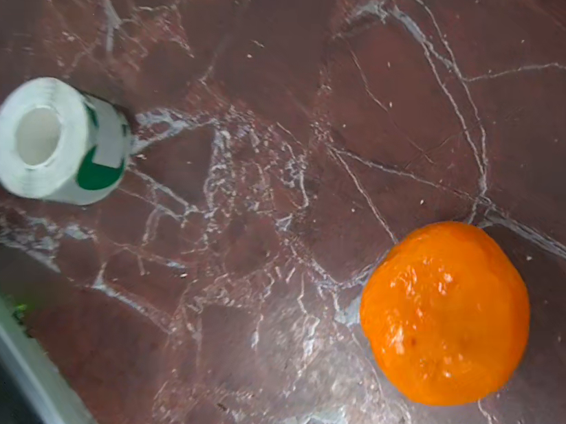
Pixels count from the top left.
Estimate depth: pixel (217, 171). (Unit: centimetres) 24.6 centimetres
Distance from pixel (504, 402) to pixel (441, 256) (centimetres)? 7.2 centimetres
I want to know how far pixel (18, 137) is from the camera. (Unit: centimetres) 26.1 centimetres
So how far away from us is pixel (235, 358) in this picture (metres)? 0.232 metres
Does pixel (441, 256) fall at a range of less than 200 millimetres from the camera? yep
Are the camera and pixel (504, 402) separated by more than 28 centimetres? nope
